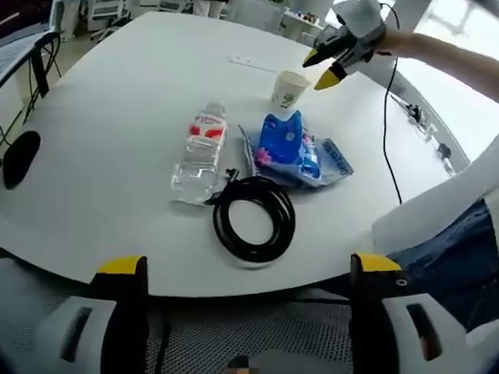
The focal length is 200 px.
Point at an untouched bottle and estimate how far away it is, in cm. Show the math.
Pixel: (197, 173)
Edge pixels: (184, 147), (218, 157)
Apparent size = √((218 - 184)² + (157 - 147)²) = 35 px
Physical size ≈ 4.5 cm
Depth = focal length × physical size / apparent size = 200 × 4.5 / 35 = 25.7 cm
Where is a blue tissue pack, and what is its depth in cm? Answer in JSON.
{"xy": [284, 154], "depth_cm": 31.2}
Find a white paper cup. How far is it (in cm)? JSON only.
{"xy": [291, 84], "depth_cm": 37.7}
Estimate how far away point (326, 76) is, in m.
0.31
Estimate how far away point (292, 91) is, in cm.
38.9
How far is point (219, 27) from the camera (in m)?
0.76
